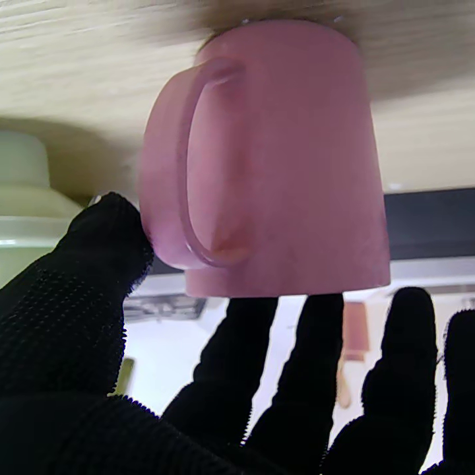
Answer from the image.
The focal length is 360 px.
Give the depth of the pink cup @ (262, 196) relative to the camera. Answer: 102mm
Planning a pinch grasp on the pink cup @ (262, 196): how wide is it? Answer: 72mm
